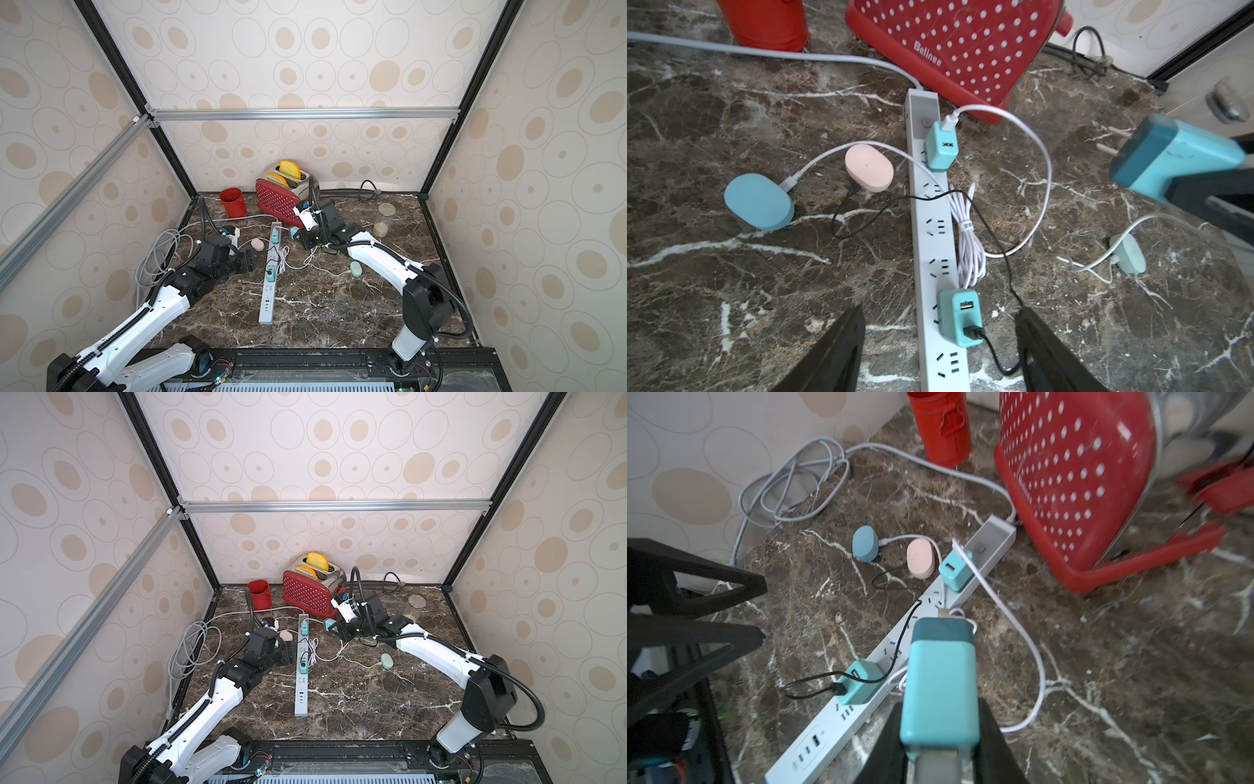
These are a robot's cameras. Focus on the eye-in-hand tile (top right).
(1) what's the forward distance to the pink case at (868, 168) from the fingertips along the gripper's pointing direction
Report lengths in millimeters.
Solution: 180
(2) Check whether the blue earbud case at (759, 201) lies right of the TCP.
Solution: No
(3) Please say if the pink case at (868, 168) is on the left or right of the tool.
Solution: left
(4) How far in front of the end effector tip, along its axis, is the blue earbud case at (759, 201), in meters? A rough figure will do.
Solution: 0.12
